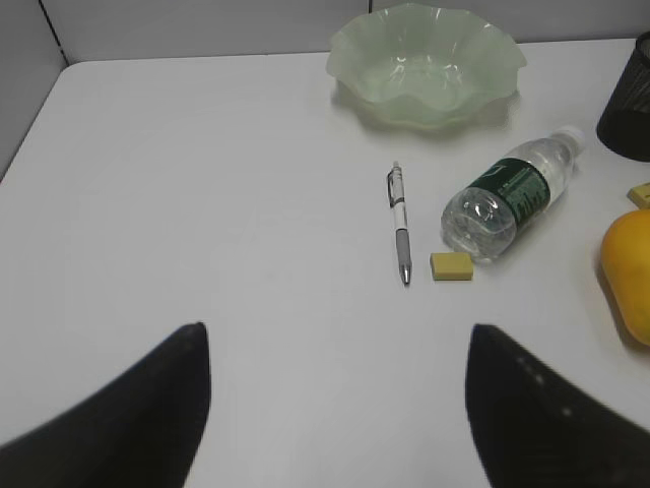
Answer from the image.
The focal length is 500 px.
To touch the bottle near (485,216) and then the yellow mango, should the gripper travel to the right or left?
Right
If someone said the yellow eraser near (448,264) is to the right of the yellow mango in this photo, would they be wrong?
Yes
